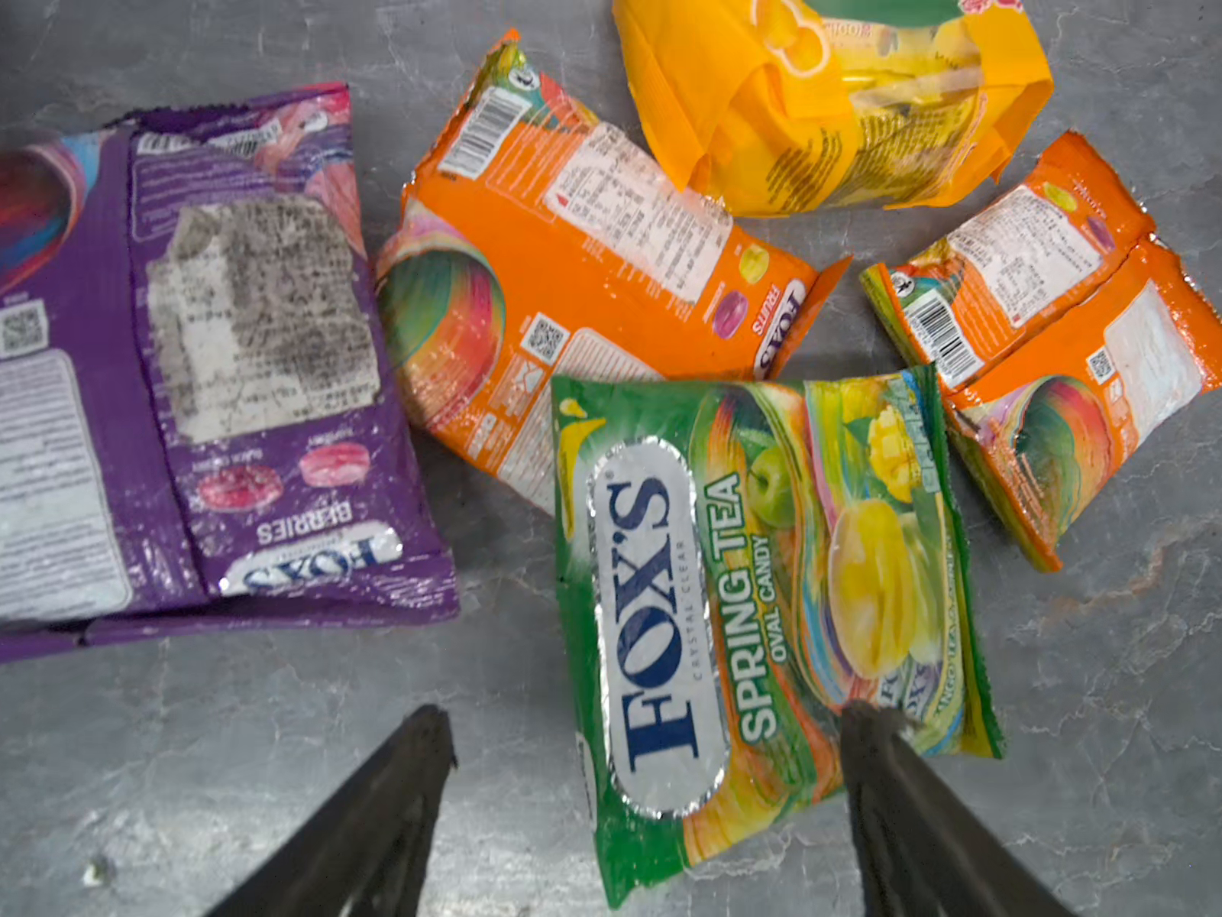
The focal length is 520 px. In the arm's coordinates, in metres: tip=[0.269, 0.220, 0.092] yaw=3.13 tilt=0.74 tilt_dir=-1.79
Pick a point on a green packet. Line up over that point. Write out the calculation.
Green packet: pixel (761, 545)
Where the gripper would land: (601, 683)
Gap right in the image ≈ 0.050 m
Gap up in the image ≈ 0.036 m
Image right, in the arm's axes = (cos(yaw), sin(yaw)) = (cos(3.13), sin(3.13)) = (-1.000, 0.012)
Image up, in the arm's axes = (-sin(yaw), cos(yaw)) = (-0.012, -1.000)
Move = gap right · image right + gap up · image up = 0.050 · (-1.000, 0.012) + 0.036 · (-0.012, -1.000) = (-0.050, -0.035) m
New position = tip + move = (0.269, 0.220) + (-0.050, -0.035) = (0.219, 0.185) m
Distance to move = √((-0.050)² + (-0.035)²) = 0.061 m
Lined up before the move (within 0.02 m)? 0.061 ≥ 0.02, so no
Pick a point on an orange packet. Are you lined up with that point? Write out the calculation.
Orange packet: pixel (553, 265)
Where the gripper would land: (601, 683)
Gap right in the image ≈ -0.017 m
Gap up in the image ≈ 0.118 m
Image right, in the arm's axes = (cos(yaw), sin(yaw)) = (cos(3.13), sin(3.13)) = (-1.000, 0.012)
Image up, in the arm's axes = (-sin(yaw), cos(yaw)) = (-0.012, -1.000)
Move = gap right · image right + gap up · image up = -0.017 · (-1.000, 0.012) + 0.118 · (-0.012, -1.000) = (0.016, -0.118) m
New position = tip + move = (0.269, 0.220) + (0.016, -0.118) = (0.285, 0.102) m
Distance to move = √(0.016² + (-0.118)²) = 0.119 m
Lined up (within 0.02 m)? 0.119 ≥ 0.02, so no
